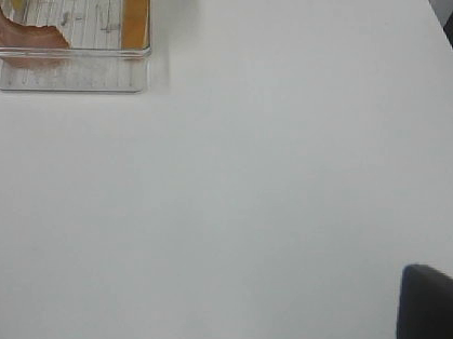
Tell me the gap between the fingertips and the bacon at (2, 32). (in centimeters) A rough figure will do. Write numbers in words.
Thirty-seven centimetres
